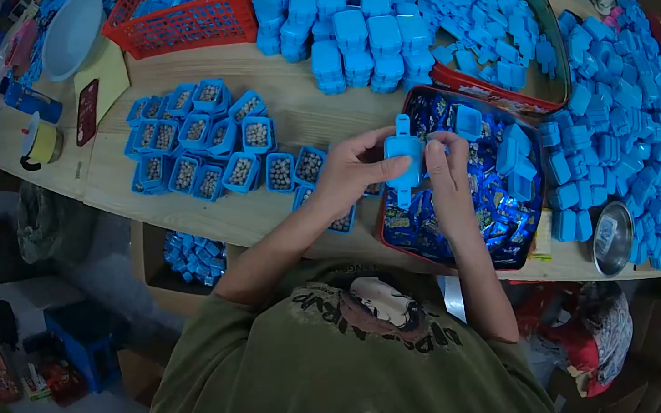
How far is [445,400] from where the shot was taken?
0.181m

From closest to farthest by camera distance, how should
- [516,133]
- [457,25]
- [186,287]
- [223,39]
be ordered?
1. [516,133]
2. [457,25]
3. [223,39]
4. [186,287]

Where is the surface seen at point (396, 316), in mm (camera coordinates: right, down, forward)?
(72, 125, 292)

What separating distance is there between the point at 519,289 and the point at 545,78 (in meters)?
0.944

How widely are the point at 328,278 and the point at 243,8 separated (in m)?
0.461

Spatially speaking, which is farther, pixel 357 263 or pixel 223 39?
pixel 223 39

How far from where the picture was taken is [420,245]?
0.407 m

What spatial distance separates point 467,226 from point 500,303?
127 mm

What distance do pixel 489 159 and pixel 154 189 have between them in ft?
1.819

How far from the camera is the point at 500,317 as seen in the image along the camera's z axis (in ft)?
0.973

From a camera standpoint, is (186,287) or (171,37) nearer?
(171,37)

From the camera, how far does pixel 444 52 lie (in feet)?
1.399

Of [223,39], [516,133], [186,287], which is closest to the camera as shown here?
[516,133]

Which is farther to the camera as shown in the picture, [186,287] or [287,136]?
[186,287]

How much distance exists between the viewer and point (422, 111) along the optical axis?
1.270 feet

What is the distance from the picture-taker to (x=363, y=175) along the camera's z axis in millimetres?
291

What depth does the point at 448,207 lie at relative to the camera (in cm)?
27.1

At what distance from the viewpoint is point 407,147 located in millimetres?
289

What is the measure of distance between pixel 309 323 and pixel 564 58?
2.153 ft

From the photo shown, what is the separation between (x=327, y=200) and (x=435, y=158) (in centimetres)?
12.3

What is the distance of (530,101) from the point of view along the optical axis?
14.69 inches

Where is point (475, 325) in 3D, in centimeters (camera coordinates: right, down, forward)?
(18.9, 16.1, 31.1)

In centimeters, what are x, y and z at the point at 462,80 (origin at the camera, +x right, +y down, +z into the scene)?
(20.7, -20.5, 38.1)
